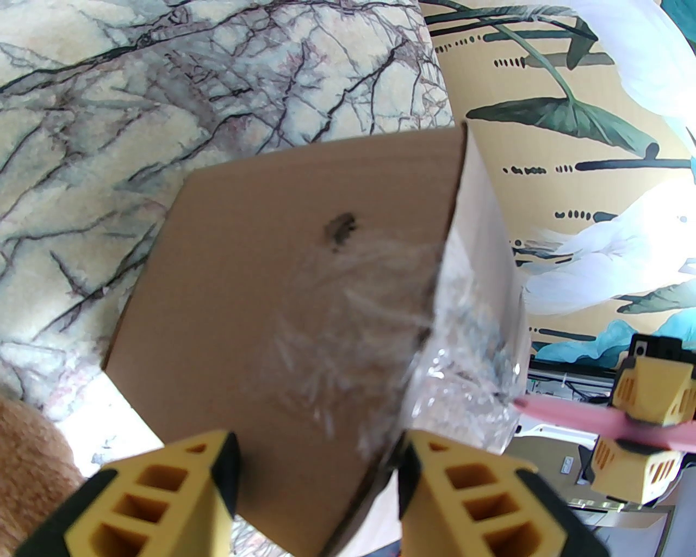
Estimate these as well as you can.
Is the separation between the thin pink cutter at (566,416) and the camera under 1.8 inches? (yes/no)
No.
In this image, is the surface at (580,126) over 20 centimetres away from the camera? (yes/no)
Yes.
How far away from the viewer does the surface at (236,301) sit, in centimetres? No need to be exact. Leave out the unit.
12
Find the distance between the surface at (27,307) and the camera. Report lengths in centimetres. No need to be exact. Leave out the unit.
14
